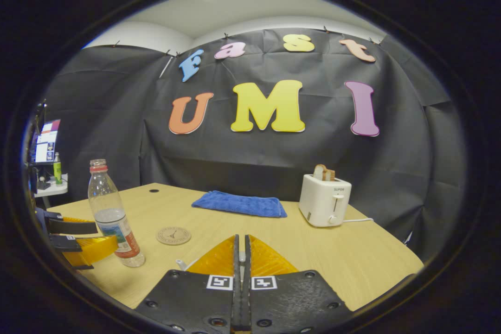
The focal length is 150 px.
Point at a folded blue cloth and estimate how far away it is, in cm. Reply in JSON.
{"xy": [238, 204], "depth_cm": 56.6}
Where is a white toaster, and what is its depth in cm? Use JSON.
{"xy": [324, 200], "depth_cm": 38.8}
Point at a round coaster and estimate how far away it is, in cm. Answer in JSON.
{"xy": [173, 236], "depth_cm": 31.6}
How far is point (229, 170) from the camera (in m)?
0.72
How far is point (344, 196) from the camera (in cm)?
36.8
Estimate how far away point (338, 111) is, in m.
0.50
